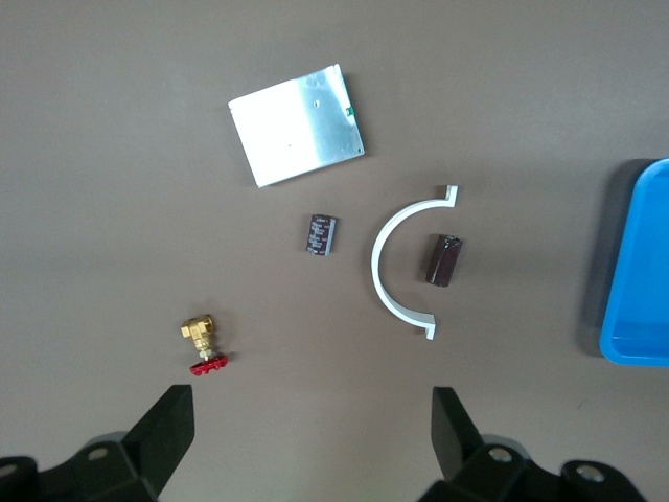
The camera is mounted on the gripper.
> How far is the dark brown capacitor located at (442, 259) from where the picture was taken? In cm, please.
49.7 cm
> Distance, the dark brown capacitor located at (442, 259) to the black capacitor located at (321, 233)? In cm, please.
15.2 cm
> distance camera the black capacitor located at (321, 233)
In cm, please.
49.2 cm
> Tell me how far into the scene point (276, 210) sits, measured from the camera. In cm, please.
51.5 cm
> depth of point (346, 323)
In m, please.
0.553 m
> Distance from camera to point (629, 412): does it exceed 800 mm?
no
